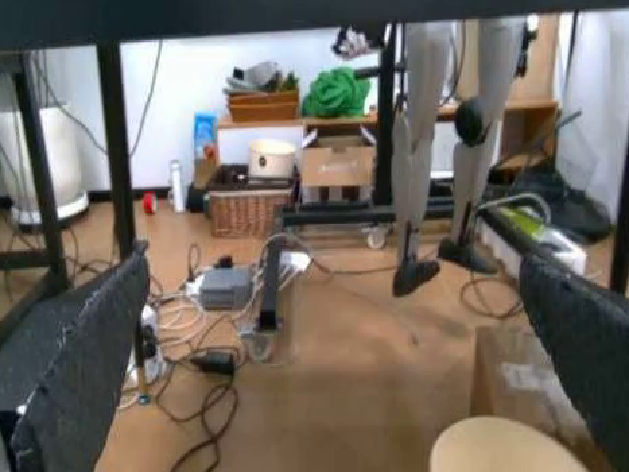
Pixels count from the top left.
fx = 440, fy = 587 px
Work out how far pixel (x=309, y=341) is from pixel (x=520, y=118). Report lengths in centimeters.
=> 168.5
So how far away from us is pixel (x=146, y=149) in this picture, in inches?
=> 102.8
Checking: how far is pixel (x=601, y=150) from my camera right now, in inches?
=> 81.1
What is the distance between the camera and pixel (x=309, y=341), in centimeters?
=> 143.4
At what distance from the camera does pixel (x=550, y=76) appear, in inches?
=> 90.4
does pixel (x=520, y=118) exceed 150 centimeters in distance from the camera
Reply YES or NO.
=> YES
